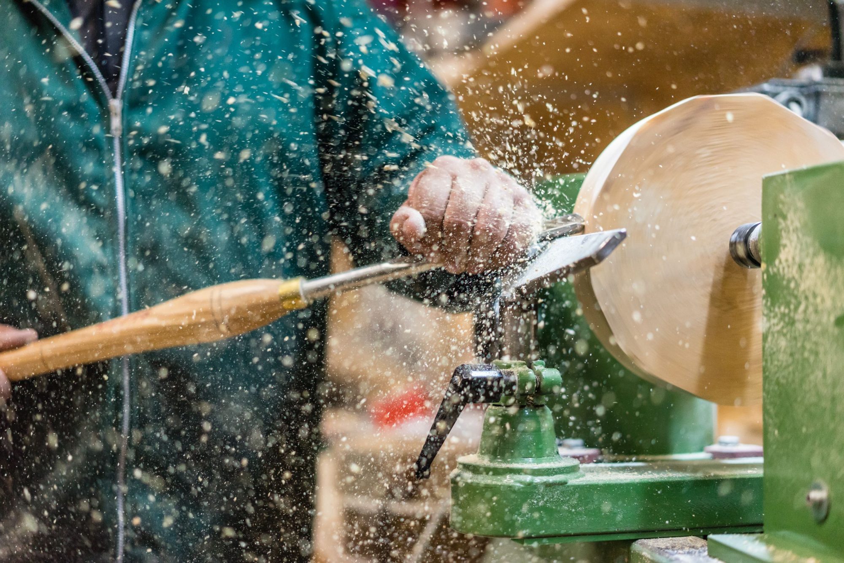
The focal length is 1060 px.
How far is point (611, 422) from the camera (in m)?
0.810
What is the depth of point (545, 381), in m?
0.688
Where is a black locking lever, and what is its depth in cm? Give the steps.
Location: (458, 399)
Endpoints: (416, 477), (495, 366)
Size in the image = sqrt((495 - 416)^2 + (477 - 366)^2) = 136 px
Actual size ≈ 8.8 cm
Distance = focal length * actual size / size in the image = 1060 * 8.8 / 136 = 68.6 cm
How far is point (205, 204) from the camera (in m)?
0.986
